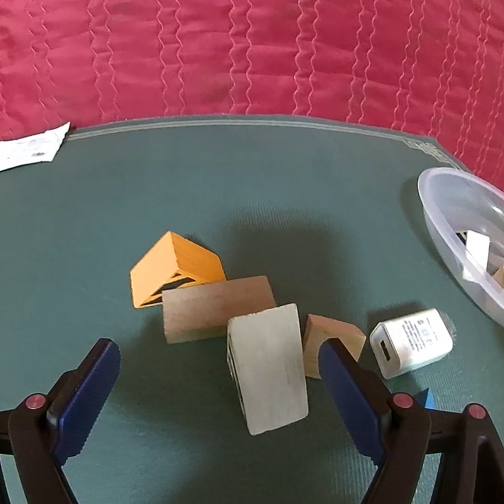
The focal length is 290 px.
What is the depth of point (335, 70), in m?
0.35
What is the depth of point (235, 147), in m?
0.31
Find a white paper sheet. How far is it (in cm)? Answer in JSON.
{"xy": [33, 149], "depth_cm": 32.1}
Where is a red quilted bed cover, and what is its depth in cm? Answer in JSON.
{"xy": [381, 52], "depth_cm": 32.1}
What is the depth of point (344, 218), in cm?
22.1
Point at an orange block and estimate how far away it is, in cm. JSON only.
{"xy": [173, 263], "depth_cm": 14.9}
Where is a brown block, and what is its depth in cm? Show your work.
Location: (196, 312)
Edges: (163, 317), (274, 300)
Size in pixels = sqrt((274 - 163)^2 + (317 - 300)^2) = 112 px
True size ≈ 5.8 cm
Depth = focal length * true size / size in pixels = 290 * 5.8 / 112 = 15.0 cm
